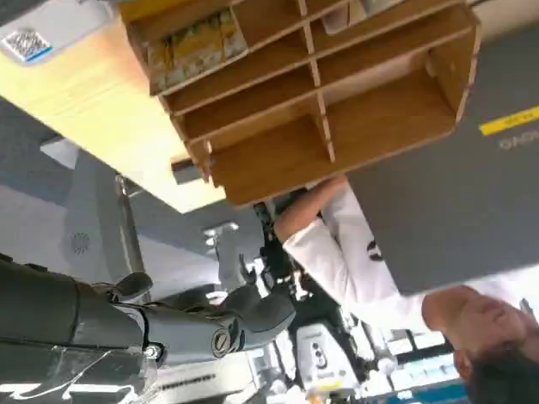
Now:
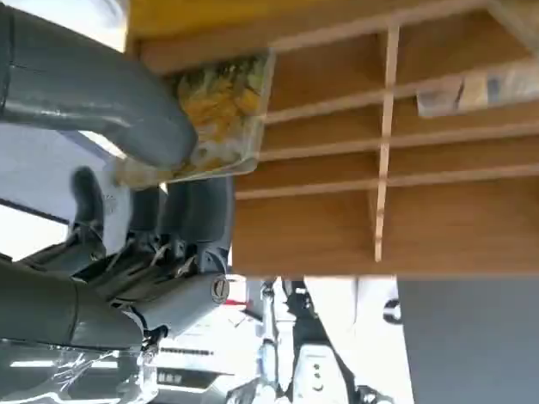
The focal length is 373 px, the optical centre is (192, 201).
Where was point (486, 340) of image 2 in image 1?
[429, 214]
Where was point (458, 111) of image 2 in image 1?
[351, 24]
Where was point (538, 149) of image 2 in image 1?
[406, 41]
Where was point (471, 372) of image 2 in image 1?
[426, 240]
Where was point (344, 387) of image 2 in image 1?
[345, 357]
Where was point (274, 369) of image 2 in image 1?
[278, 362]
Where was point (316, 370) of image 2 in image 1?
[316, 349]
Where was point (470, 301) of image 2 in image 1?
[410, 190]
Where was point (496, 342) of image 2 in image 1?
[436, 213]
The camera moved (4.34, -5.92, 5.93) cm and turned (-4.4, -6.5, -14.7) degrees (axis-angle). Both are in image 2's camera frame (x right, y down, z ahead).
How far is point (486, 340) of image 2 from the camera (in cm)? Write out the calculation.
In image 1: (429, 214)
Lens distortion: small
Without the rotation = (429, 214) rotated by (4.4, 6.5, 14.7) degrees = (483, 256)
Shift in y = 256 − 340 = -84 px
Pixels from centre = 256 − 201 = 55 px
Depth = (focal length × move down − pixels from centre × move ahead) / shift = (373 × (-5.92) − 55 × 5.93) / (-84) = (-2208.16 − 326.15) / (-84) = -2534.31 / (-84) = 30.2 cm
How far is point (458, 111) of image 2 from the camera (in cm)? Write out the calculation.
In image 1: (351, 24)
Lens distortion: small
Without the rotation = (351, 24) rotated by (4.4, 6.5, 14.7) degrees = (460, 32)
Shift in y = 32 − 111 = -79 px
Pixels from centre = 32 − 201 = -169 px
Depth = (focal length × move down − pixels from centre × move ahead) / shift = (373 × (-5.92) − (-169) × 5.93) / (-79) = (-2208.16 − (-1002.17)) / (-79) = -1205.99 / (-79) = 15.3 cm
